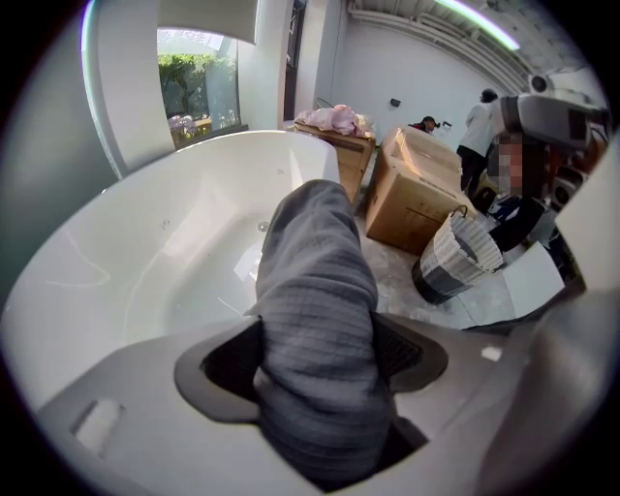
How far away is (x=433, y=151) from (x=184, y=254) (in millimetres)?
1516

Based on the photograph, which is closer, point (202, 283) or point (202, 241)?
point (202, 283)

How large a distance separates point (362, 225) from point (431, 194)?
481mm

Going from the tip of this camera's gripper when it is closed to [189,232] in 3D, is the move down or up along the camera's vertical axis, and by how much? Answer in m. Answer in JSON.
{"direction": "up", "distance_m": 0.114}

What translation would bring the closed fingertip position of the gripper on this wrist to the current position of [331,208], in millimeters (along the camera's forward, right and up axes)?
(43, 12, 94)

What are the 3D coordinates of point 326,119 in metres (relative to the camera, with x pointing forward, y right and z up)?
(0.599, 0.071, 0.646)

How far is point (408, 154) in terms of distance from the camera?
734 millimetres

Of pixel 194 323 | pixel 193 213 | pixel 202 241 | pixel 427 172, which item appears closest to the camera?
pixel 194 323

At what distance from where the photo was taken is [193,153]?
1.329 ft

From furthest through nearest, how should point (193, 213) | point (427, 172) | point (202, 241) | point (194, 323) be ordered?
point (427, 172), point (202, 241), point (193, 213), point (194, 323)

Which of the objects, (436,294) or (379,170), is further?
(379,170)

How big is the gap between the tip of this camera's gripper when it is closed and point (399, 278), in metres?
0.80

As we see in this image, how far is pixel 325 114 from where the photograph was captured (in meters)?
0.60

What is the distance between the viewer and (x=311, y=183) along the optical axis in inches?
7.12

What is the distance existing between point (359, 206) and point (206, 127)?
50.64 inches

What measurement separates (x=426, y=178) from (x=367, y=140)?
0.37m

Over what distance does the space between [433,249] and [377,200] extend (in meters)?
0.42

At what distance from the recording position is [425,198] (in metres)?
0.59

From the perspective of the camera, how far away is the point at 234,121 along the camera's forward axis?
0.87 metres

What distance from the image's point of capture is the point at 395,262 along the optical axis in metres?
0.81

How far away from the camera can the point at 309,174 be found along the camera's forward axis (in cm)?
57.3

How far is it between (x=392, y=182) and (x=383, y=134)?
2.63 m

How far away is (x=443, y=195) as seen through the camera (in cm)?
54.2

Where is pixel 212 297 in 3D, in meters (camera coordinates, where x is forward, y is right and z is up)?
(0.481, -0.387, -0.198)

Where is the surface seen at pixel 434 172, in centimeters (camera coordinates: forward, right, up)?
(72.1, 78.8, 47.9)

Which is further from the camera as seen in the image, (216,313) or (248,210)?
(248,210)

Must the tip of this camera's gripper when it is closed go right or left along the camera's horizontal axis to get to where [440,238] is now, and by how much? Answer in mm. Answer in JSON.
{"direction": "right", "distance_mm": 570}
